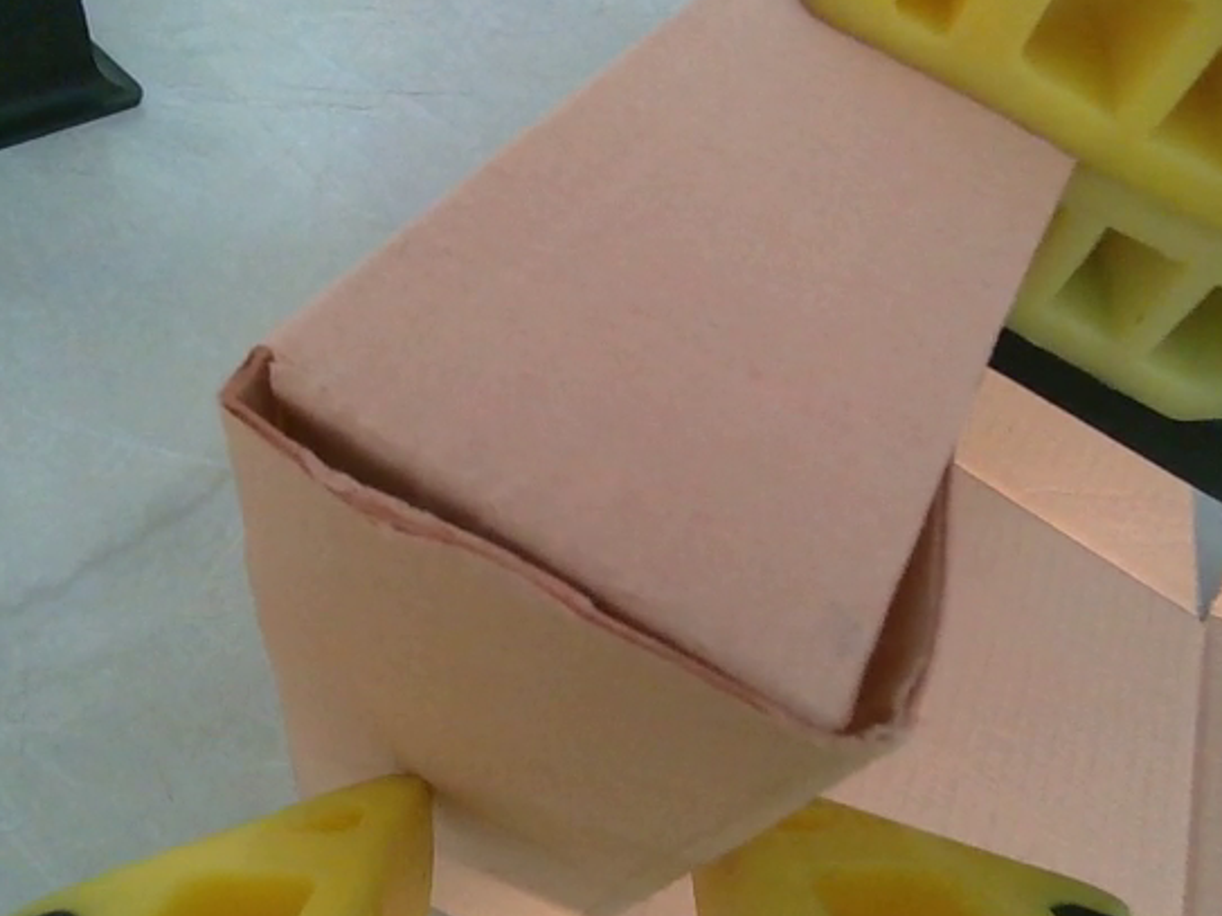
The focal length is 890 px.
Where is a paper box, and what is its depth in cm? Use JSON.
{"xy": [595, 462], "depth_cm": 5.4}
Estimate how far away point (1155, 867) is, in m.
0.17
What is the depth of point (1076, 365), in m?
0.09
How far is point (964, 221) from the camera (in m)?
0.07
